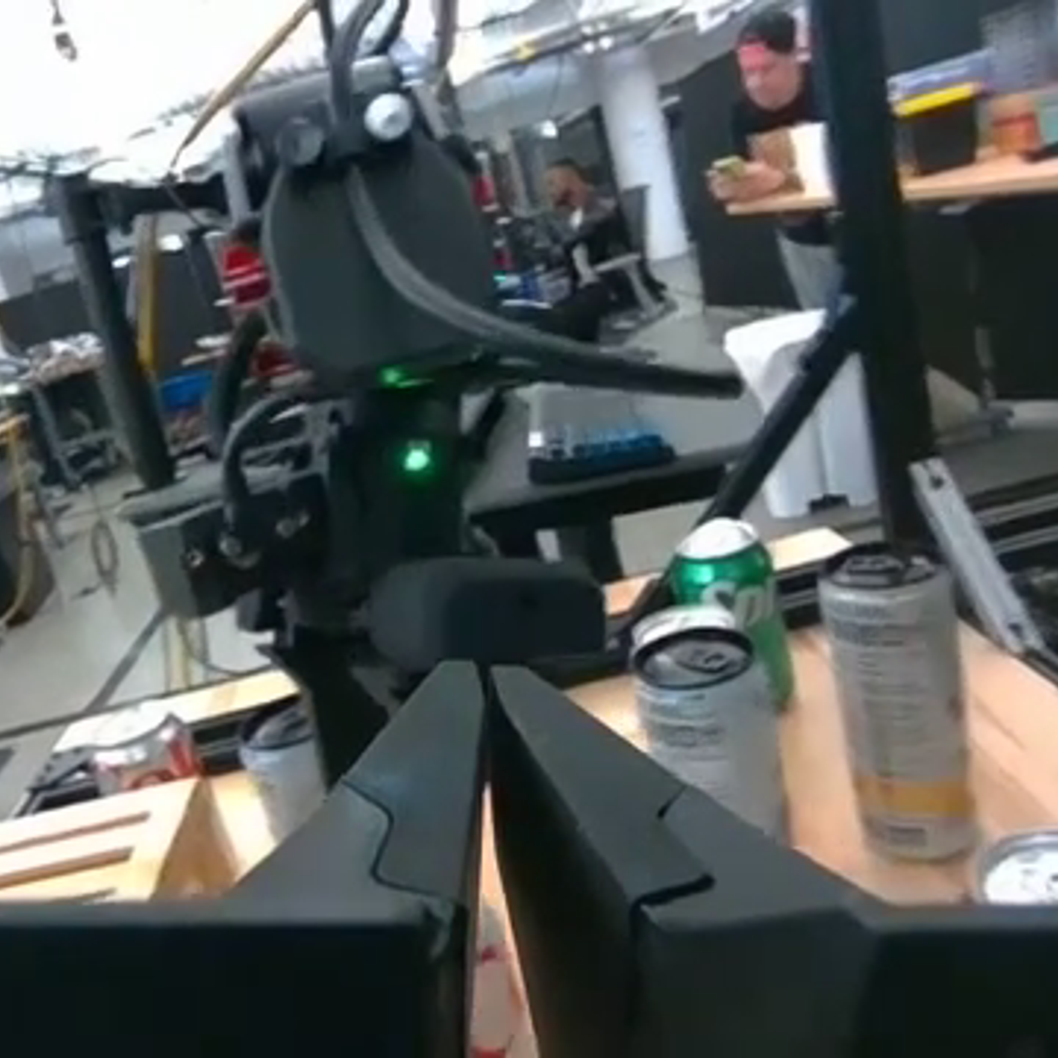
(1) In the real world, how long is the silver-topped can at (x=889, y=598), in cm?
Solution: Looks like 16.1 centimeters.
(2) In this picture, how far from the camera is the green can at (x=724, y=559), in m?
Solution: About 0.608 meters from the camera.
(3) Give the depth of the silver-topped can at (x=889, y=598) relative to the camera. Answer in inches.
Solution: Estimated at 17.2 inches.
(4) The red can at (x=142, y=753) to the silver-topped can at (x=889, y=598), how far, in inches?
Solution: They're about 17.0 inches apart.
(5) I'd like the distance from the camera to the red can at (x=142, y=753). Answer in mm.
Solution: Looks like 596 millimeters.
